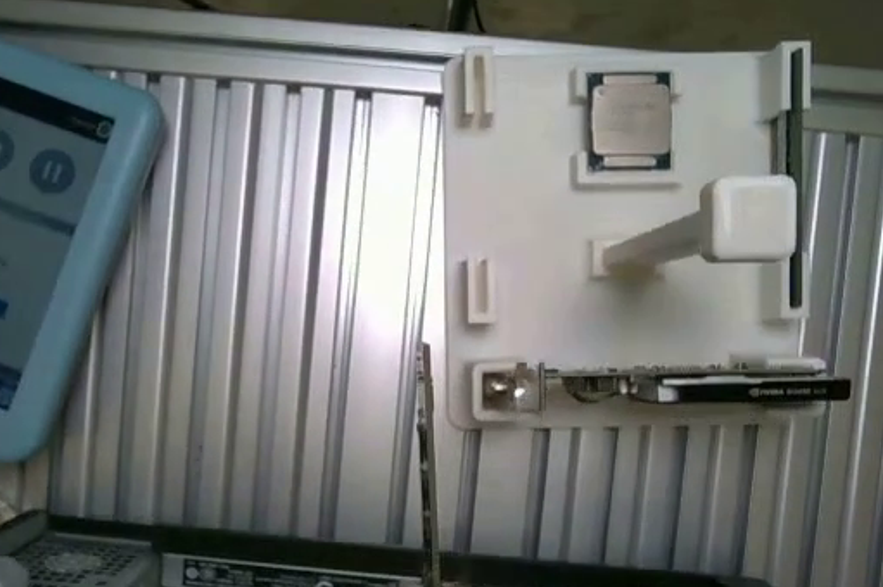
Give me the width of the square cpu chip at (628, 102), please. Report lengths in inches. around 1.7 in
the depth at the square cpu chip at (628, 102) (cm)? around 36.3 cm
